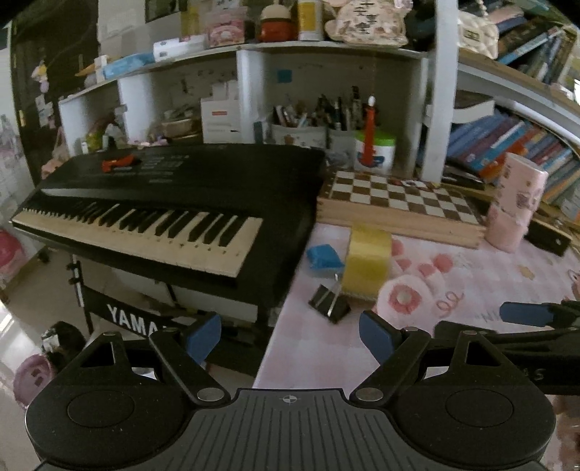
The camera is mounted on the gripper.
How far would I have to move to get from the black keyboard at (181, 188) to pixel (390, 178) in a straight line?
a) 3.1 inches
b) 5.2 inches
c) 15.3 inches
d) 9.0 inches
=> c)
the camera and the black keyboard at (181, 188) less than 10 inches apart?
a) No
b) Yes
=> a)
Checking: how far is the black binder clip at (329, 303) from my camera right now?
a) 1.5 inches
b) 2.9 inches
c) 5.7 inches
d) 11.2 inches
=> d)
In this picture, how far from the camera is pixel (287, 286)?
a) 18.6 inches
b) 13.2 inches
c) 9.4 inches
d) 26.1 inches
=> b)
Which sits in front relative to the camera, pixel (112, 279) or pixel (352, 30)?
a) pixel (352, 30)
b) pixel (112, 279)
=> a)
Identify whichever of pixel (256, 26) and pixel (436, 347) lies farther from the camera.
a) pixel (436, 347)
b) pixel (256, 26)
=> b)
